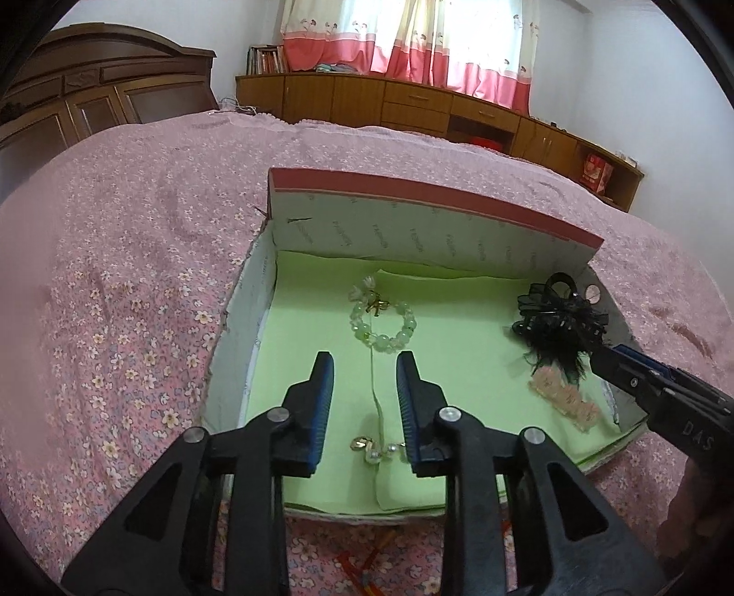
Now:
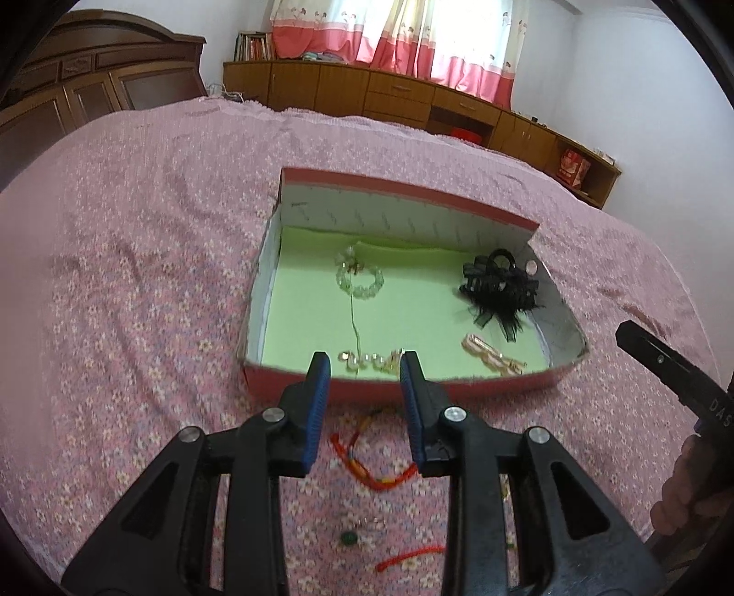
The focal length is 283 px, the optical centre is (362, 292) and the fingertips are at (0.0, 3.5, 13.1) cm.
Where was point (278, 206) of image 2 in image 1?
[269, 223]
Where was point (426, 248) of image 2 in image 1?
[470, 276]
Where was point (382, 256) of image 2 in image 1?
[413, 288]
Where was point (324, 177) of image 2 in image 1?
[329, 181]
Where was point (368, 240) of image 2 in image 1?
[393, 268]
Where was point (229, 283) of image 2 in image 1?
[203, 331]
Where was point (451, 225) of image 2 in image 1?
[501, 245]
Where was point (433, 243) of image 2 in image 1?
[478, 268]
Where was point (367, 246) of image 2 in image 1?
[393, 275]
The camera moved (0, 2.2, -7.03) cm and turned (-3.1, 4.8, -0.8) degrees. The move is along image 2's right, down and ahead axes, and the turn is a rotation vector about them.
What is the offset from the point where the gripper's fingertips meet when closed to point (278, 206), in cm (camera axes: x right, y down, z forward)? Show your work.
In image 1: (269, 223)
Lens distortion: small
With the camera's turn undone = (269, 223) rotated by (3.1, -4.8, 0.8) degrees = (241, 202)
Parallax in x = 241 − 278 = -37 px
Pixels from centre = 241 − 362 = -121 px
Depth = (focal length × move right − pixels from centre × move ahead) / parallax = (283 × 0 − (-121) × (-7.03)) / (-37) = (0 − 850.63) / (-37) = -850.63 / (-37) = 23.0 cm
Right of the camera ≈ -7.3 cm
Down from the camera ≈ -7.5 cm
From the fingertips = (right, down, depth) − fingertips = (-7.3, -7.5, 23.0) − (0.0, 3.5, 13.1) = (-7.3, -11.0, 9.9) cm
Would closing now pinch that exact spot? no
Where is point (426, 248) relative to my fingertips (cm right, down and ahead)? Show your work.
In image 1: (470, 276)
Lens distortion: too large to triangulate
Estimated depth ≈ 28.2 cm
Right of the camera ≈ 6.5 cm
Down from the camera ≈ -4.6 cm
From the fingertips = (right, down, depth) − fingertips = (6.5, -4.6, 28.2) − (0.0, 3.5, 13.1) = (6.5, -8.1, 15.1) cm
Would closing now pinch that exact spot? no
